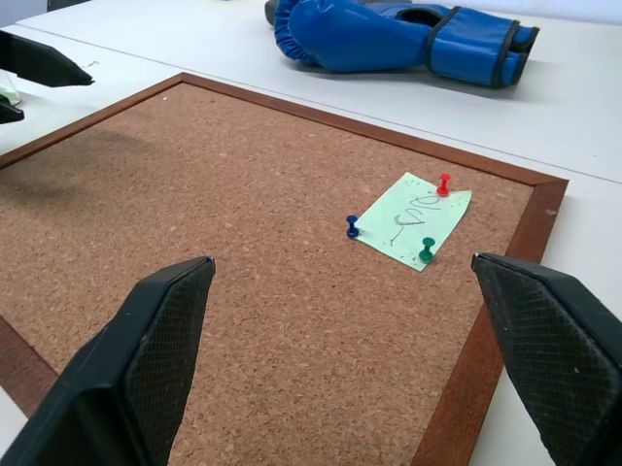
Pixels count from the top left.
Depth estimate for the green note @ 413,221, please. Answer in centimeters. 24.2 centimeters
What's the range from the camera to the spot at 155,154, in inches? 12.1 inches
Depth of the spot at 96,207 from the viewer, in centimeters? 26.2 centimeters
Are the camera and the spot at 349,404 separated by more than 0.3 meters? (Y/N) N
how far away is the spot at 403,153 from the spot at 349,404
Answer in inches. 7.8 inches
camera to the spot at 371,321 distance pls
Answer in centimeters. 19.2 centimeters
